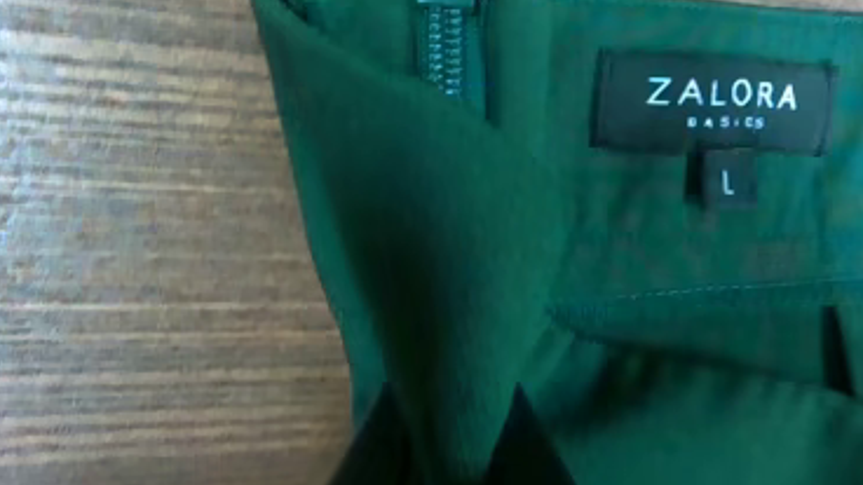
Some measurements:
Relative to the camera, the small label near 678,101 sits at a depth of 12.3 cm.
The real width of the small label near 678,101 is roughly 1.5 cm.
